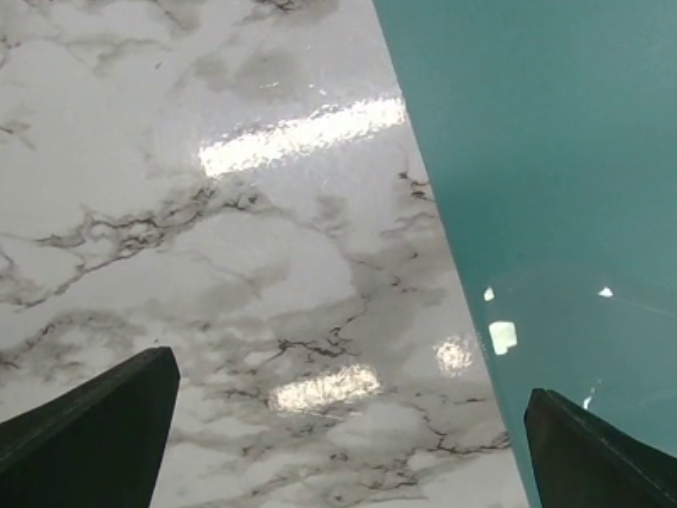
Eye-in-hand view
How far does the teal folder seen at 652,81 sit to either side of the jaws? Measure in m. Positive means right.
+0.125
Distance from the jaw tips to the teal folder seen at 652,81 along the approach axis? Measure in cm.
16.9
